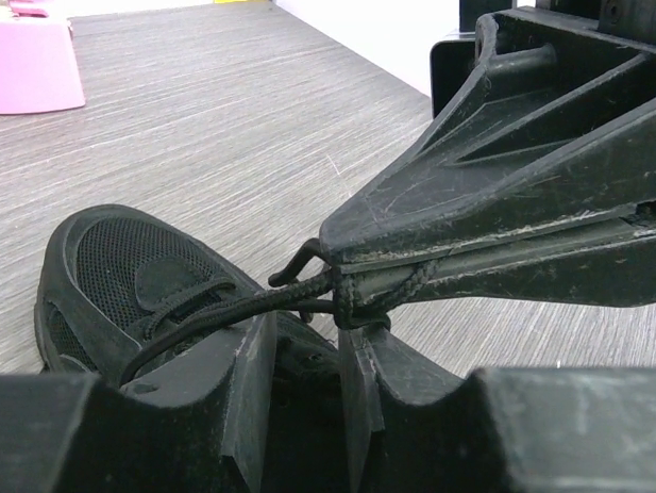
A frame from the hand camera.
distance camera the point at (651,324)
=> About 38.2 cm.
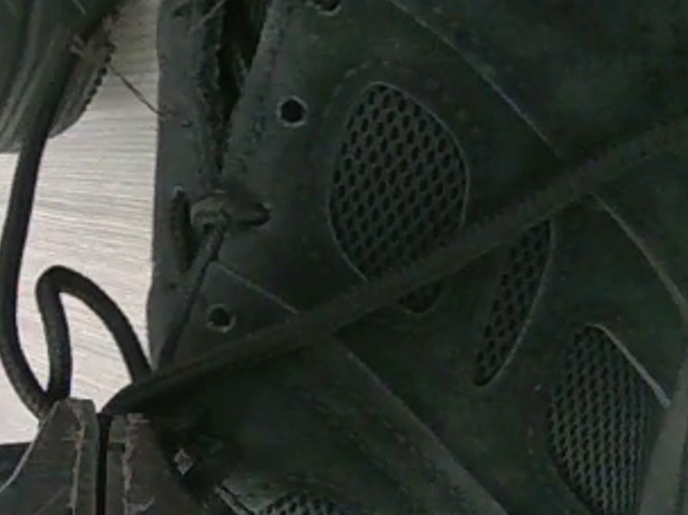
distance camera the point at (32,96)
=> About 27.3 cm.
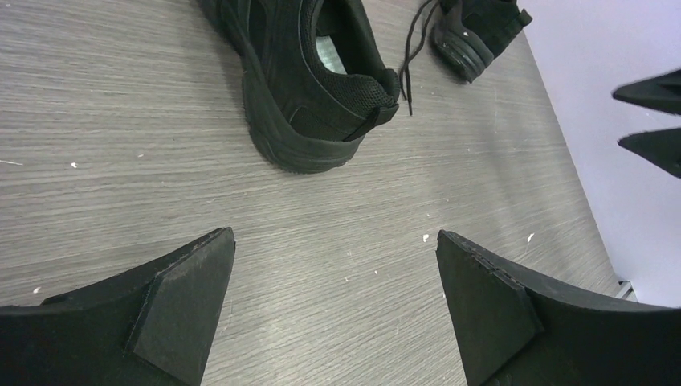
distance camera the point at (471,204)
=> About 44.3 cm.
